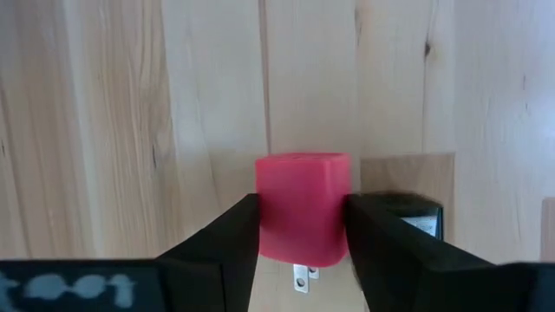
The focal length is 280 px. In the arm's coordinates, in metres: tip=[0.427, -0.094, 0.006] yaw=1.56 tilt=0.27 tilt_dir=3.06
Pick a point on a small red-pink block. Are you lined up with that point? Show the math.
Small red-pink block: pixel (303, 217)
Spot straight below the gripper: (305, 207)
Offset right in the image ≈ -0.002 m
Offset up in the image ≈ -0.001 m
Image right, in the arm's axes = (cos(yaw), sin(yaw)) = (cos(1.56), sin(1.56)) = (0.011, 1.000)
Image up, in the arm's axes = (-sin(yaw), cos(yaw)) = (-1.000, 0.011)
Move = offset right * image right + offset up * image up = -0.002 * (0.011, 1.000) + (-0.001) * (-1.000, 0.011) = (0.001, -0.002) m
Goal = tip + move = (0.427, -0.094) + (0.001, -0.002) = (0.428, -0.096) m
Distance to move = sqrt(0.001^2 + (-0.002)^2) = 0.002 m
Lined up (within 0.02 m)? 0.002 < 0.02, so yes
